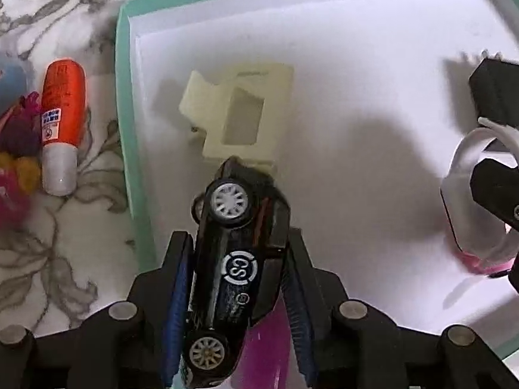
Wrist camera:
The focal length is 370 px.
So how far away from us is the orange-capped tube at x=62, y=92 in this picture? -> approx. 18.0 centimetres
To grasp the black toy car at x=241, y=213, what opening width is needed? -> approx. 2.5 centimetres
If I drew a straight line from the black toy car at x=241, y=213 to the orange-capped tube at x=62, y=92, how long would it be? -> approx. 13.2 centimetres
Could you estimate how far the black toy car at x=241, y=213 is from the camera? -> approx. 10.0 centimetres
